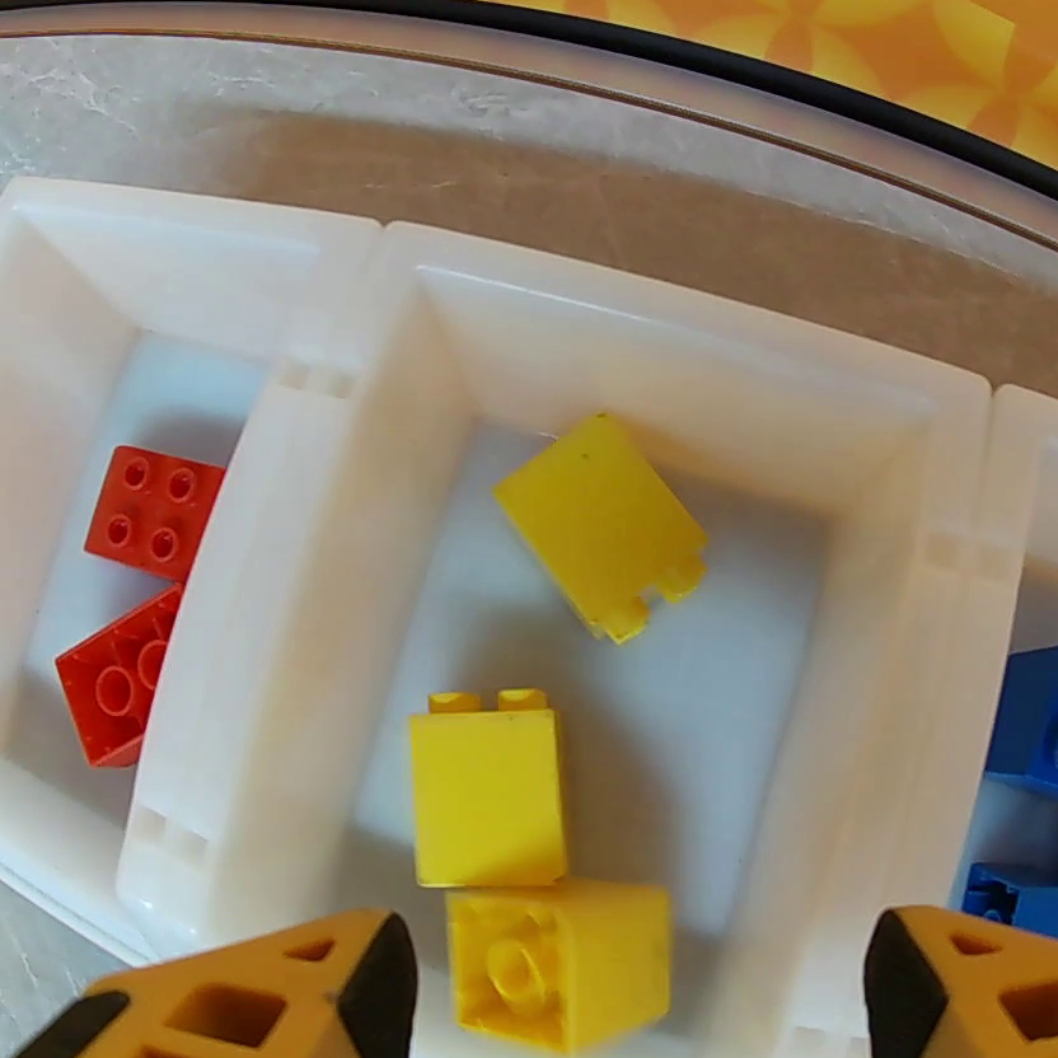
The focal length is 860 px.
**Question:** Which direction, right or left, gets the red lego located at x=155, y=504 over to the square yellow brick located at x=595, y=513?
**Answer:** right

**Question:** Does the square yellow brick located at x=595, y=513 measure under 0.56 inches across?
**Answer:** No

